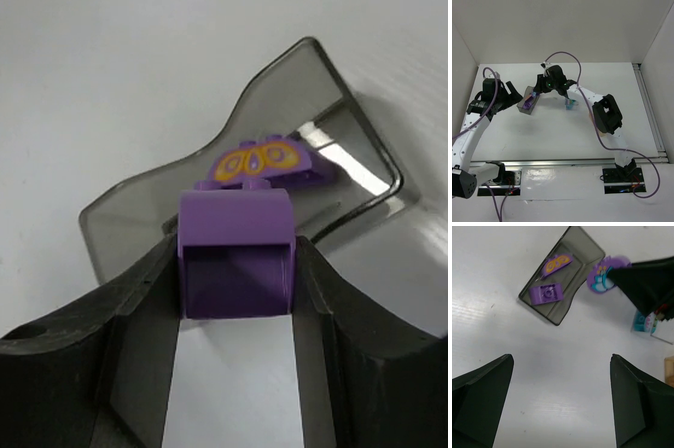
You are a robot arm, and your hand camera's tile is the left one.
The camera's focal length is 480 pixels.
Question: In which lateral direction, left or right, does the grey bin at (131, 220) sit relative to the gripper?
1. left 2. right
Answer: 1

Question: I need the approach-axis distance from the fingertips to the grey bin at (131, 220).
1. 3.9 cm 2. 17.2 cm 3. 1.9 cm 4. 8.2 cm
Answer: 4

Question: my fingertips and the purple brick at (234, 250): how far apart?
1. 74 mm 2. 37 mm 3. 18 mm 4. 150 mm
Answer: 3

